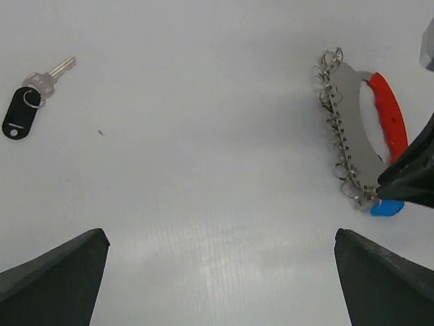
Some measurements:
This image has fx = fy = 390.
please estimate depth for the black key at (23, 111)
(1) 18 cm (2) 109 cm (3) 60 cm (4) 33 cm
Answer:
4
What is the true 3D distance from the black key at (23, 111) to the surface at (307, 109)?
(1) 203 cm (2) 27 cm (3) 53 cm (4) 104 cm
Answer:
2
the depth at the surface at (176, 130)?
(1) 37 cm (2) 62 cm
Answer:
1
Give me the range from the camera to the surface at (326, 121).
(1) 41 cm (2) 22 cm
Answer:
1
If I'm looking through this camera, how far away is the surface at (307, 109)?
(1) 248 cm (2) 136 cm (3) 75 cm (4) 41 cm
Answer:
4
What's the depth of the surface at (346, 63) in this frame?
(1) 68 cm (2) 44 cm
Answer:
2
Let me check the distance from the surface at (346, 63) to the surface at (326, 121).
(1) 8 cm (2) 4 cm
Answer:
1
What's the z-distance of the surface at (396, 237) from the camera?
(1) 40 cm (2) 21 cm
Answer:
1
